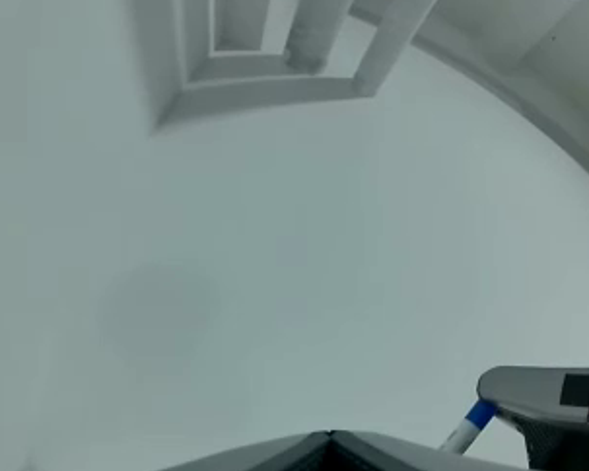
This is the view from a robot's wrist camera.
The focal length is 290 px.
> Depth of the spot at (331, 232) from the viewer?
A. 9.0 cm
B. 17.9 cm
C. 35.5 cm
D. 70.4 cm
D
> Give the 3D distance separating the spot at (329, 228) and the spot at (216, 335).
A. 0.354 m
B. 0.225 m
A
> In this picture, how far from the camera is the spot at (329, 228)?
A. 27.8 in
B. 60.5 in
A
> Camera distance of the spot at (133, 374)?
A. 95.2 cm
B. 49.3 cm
B
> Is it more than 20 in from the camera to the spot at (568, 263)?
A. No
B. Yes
B
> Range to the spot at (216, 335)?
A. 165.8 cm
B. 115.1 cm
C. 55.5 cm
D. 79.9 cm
C
